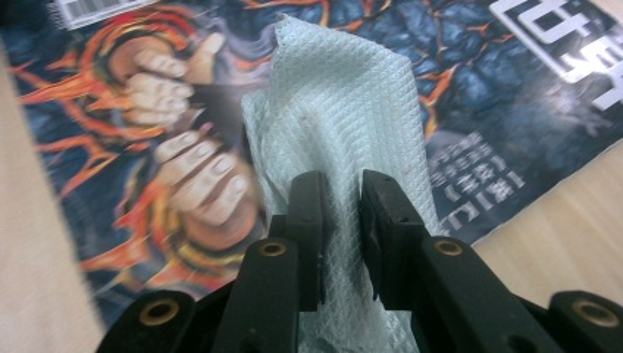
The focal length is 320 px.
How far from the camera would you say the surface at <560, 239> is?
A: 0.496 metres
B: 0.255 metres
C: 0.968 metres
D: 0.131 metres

D

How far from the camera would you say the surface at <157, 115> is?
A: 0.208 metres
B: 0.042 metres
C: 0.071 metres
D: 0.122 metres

D

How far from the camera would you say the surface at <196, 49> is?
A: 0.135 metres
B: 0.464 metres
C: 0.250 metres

A

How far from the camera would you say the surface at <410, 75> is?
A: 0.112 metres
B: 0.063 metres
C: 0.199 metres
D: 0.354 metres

A

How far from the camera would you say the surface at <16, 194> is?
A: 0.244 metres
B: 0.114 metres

B

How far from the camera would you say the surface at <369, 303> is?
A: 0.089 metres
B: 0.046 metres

A

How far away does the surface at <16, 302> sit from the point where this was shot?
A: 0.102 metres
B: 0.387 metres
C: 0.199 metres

A

